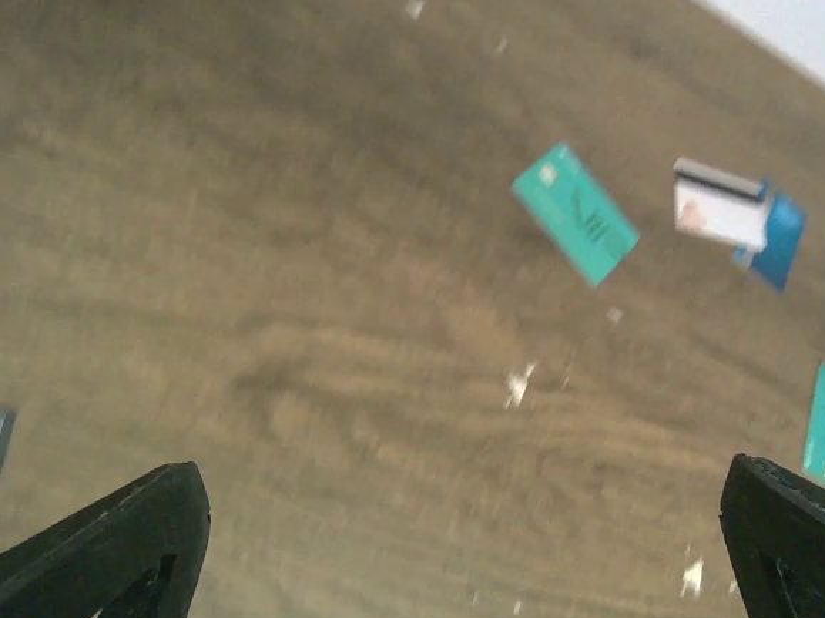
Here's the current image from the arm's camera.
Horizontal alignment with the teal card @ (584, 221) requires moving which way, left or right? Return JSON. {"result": "right"}
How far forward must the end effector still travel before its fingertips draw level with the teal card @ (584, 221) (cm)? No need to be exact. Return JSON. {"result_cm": 28}
